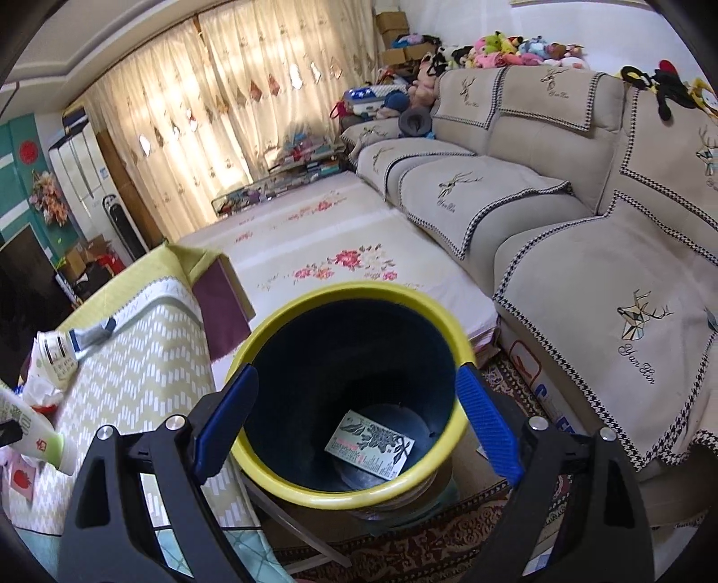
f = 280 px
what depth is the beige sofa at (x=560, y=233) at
56.8 centimeters
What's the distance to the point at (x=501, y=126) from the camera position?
107.1 centimeters
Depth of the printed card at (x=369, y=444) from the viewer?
36.0 centimeters
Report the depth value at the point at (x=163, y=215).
226.6 centimeters
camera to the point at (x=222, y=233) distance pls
191.2 centimeters
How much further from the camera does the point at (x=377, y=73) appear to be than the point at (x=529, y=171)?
111.2 centimeters
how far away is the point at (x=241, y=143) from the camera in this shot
225.7 centimeters
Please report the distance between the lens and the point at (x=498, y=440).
7.0 centimeters
